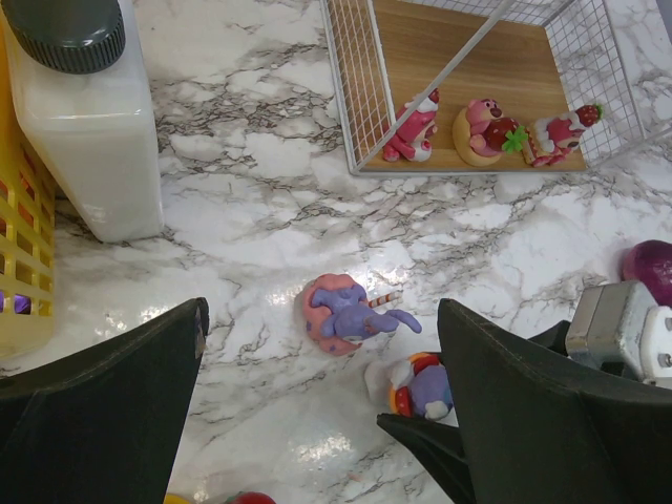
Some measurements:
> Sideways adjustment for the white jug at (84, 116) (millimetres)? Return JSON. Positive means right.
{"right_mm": -89}
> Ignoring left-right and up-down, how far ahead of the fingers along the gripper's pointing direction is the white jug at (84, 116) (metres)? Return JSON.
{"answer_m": 0.057}
